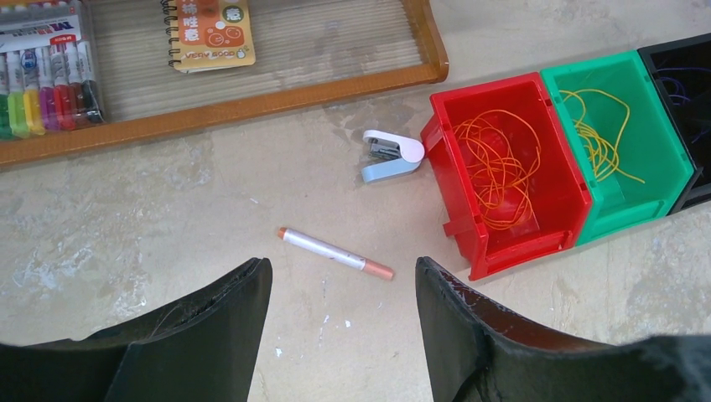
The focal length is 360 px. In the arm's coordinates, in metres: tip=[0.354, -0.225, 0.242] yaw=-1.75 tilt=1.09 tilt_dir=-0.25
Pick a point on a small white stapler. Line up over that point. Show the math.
Small white stapler: pixel (398, 150)
Going straight down, the gripper lands at: (323, 285)
Offset right in the image ≈ 0.074 m
Offset up in the image ≈ 0.139 m
Image right, in the arm's axes = (cos(yaw), sin(yaw)) = (cos(-1.75), sin(-1.75)) = (-0.178, -0.984)
Image up, in the arm's axes = (-sin(yaw), cos(yaw)) = (0.984, -0.178)
Move = offset right · image right + offset up · image up = 0.074 · (-0.178, -0.984) + 0.139 · (0.984, -0.178) = (0.124, -0.098) m
Target = tip + move = (0.354, -0.225) + (0.124, -0.098) = (0.478, -0.323) m
Length of the move = √(0.124² + (-0.098)²) = 0.158 m
Already lined up (within 0.02 m)? 0.158 ≥ 0.02, so no
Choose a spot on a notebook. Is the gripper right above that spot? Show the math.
Notebook: pixel (210, 42)
Going straight down, the gripper lands at: (323, 285)
Offset right in the image ≈ -0.124 m
Offset up in the image ≈ 0.244 m
Image right, in the arm's axes = (cos(yaw), sin(yaw)) = (cos(-1.75), sin(-1.75)) = (-0.178, -0.984)
Image up, in the arm's axes = (-sin(yaw), cos(yaw)) = (0.984, -0.178)
Move = offset right · image right + offset up · image up = -0.124 · (-0.178, -0.984) + 0.244 · (0.984, -0.178) = (0.262, 0.079) m
Target = tip + move = (0.354, -0.225) + (0.262, 0.079) = (0.616, -0.146) m
Length of the move = √(0.262² + 0.079²) = 0.274 m
Lined up (within 0.02 m)? 0.274 ≥ 0.02, so no
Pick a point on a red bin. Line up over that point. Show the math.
Red bin: pixel (497, 247)
Going straight down, the gripper lands at: (323, 285)
Offset right in the image ≈ 0.174 m
Offset up in the image ≈ 0.038 m
Image right, in the arm's axes = (cos(yaw), sin(yaw)) = (cos(-1.75), sin(-1.75)) = (-0.178, -0.984)
Image up, in the arm's axes = (-sin(yaw), cos(yaw)) = (0.984, -0.178)
Move = offset right · image right + offset up · image up = 0.174 · (-0.178, -0.984) + 0.038 · (0.984, -0.178) = (0.006, -0.178) m
Target = tip + move = (0.354, -0.225) + (0.006, -0.178) = (0.360, -0.403) m
Length of the move = √(0.006² + (-0.178)²) = 0.178 m
Already lined up (within 0.02 m)? 0.178 ≥ 0.02, so no
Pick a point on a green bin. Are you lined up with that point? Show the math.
Green bin: pixel (615, 69)
Going straight down, the gripper lands at: (323, 285)
Offset right in the image ≈ 0.305 m
Offset up in the image ≈ 0.225 m
Image right, in the arm's axes = (cos(yaw), sin(yaw)) = (cos(-1.75), sin(-1.75)) = (-0.178, -0.984)
Image up, in the arm's axes = (-sin(yaw), cos(yaw)) = (0.984, -0.178)
Move = offset right · image right + offset up · image up = 0.305 · (-0.178, -0.984) + 0.225 · (0.984, -0.178) = (0.167, -0.340) m
Target = tip + move = (0.354, -0.225) + (0.167, -0.340) = (0.521, -0.565) m
Length of the move = √(0.167² + (-0.340)²) = 0.379 m
Lined up (within 0.02 m)? 0.379 ≥ 0.02, so no
